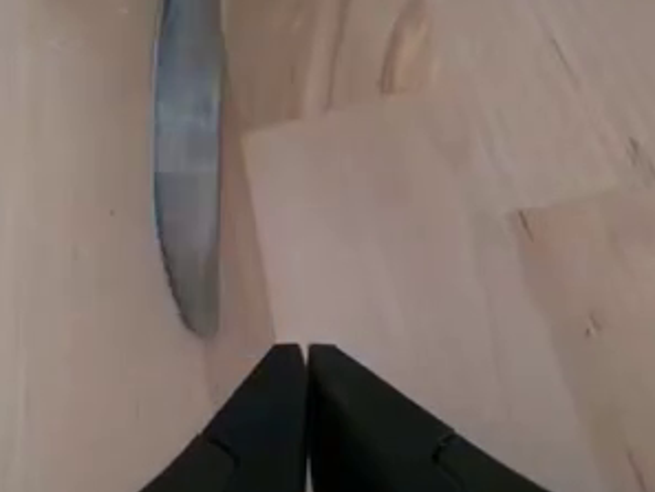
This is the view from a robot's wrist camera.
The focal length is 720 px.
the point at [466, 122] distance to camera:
15.4 cm
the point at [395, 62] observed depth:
16.4 cm
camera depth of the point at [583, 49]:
15.9 cm
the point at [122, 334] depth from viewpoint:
13.8 cm
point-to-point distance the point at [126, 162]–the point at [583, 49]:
10.2 cm
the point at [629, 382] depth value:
12.4 cm
